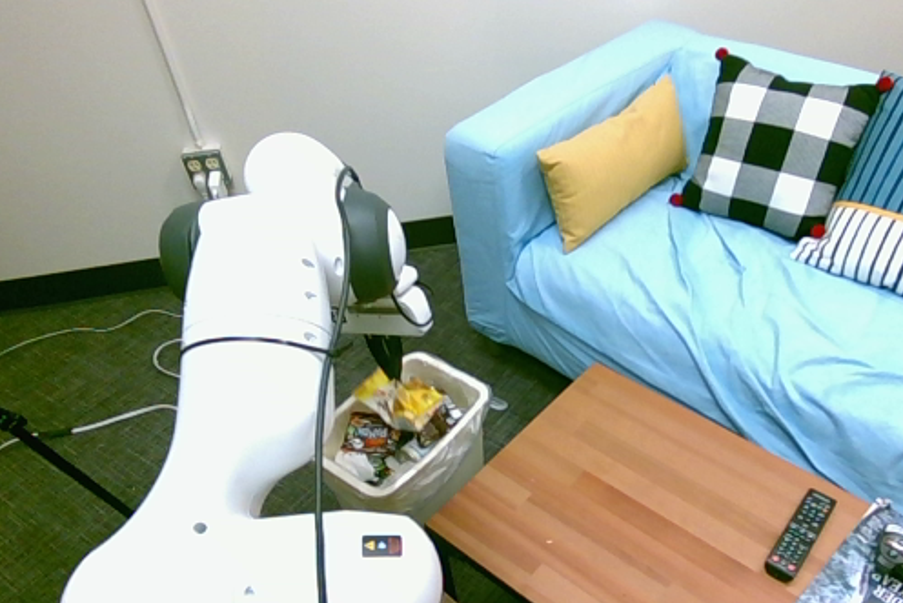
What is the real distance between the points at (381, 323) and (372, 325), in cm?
2.1
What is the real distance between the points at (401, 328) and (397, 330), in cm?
0.9
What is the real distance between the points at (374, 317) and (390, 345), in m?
0.058
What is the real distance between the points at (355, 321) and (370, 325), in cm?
2.9
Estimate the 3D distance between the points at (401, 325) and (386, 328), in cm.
3.3
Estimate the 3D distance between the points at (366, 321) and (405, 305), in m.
0.101
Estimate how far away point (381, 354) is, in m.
1.245
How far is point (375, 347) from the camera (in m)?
1.239
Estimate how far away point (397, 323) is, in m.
1.177
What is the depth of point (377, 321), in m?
1.192
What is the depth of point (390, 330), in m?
1.193
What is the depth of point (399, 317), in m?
1.169
